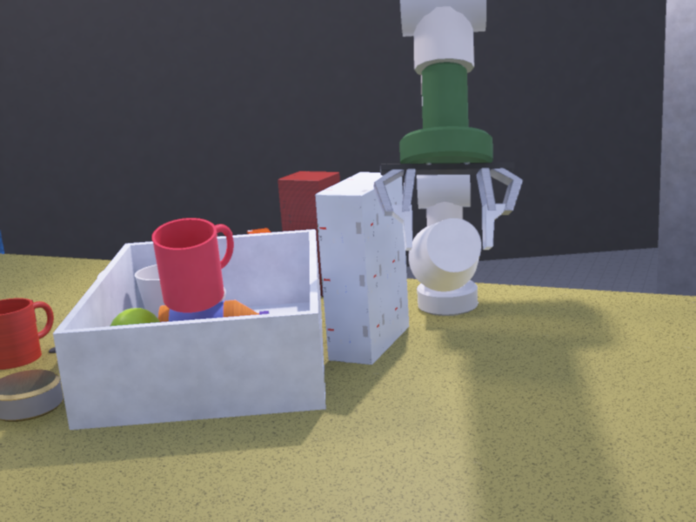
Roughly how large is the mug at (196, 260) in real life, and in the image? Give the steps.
True span ≈ 12.5 cm
Edge pixels: (189, 218), (205, 309)
Span in pixels = √((205 - 189)² + (309 - 218)²) = 92 px
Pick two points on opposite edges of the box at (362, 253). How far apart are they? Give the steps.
True span ≈ 25.5 cm
Edge pixels: (356, 175), (371, 363)
Span in pixels = √((371 - 356)² + (363 - 175)²) = 189 px
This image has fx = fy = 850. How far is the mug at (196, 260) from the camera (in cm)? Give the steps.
Depth = focal length × true span / span in pixels = 850 × 12.5 / 92 = 115.5 cm
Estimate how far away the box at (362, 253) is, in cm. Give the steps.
Depth = focal length × true span / span in pixels = 850 × 25.5 / 189 = 114.7 cm
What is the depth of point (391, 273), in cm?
116.9
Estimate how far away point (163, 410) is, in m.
0.993
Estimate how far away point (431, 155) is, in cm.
73.6
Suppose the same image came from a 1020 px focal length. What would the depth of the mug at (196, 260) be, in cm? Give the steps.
Depth = focal length × true span / span in pixels = 1020 × 12.5 / 92 = 138.6 cm
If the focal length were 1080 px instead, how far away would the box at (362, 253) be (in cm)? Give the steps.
Depth = focal length × true span / span in pixels = 1080 × 25.5 / 189 = 145.7 cm
